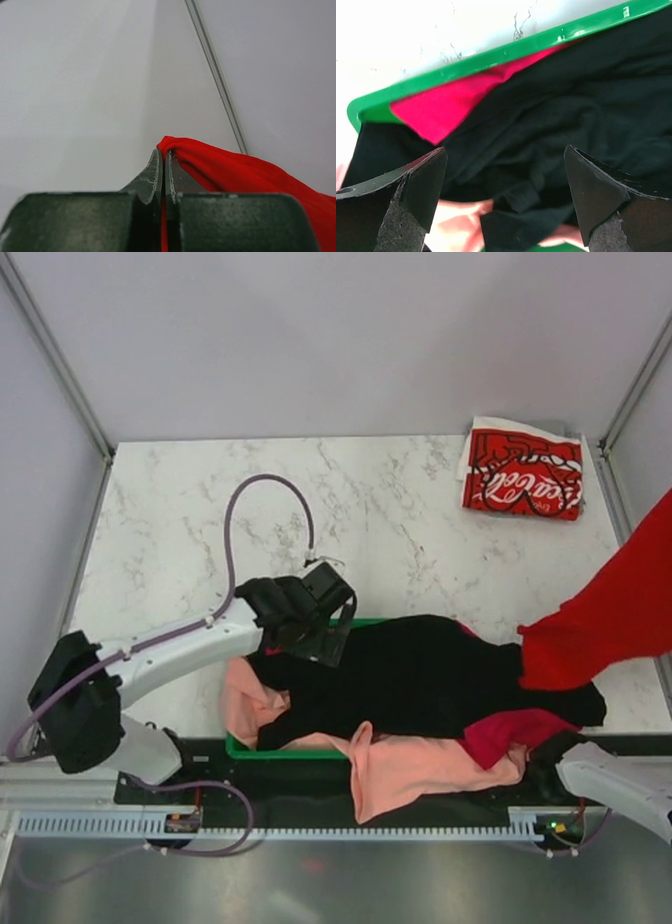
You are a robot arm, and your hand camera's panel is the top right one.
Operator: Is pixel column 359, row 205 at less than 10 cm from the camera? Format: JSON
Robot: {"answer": true}
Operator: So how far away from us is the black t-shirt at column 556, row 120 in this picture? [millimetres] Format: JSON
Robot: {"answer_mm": 183}
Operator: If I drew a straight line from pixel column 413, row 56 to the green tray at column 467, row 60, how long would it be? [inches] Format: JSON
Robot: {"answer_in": 3.6}
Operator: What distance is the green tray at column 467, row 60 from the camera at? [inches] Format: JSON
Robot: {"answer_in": 5.9}
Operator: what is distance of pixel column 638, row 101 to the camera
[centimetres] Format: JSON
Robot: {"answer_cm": 18.1}
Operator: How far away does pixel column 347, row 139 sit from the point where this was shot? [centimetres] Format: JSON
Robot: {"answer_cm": 25.3}
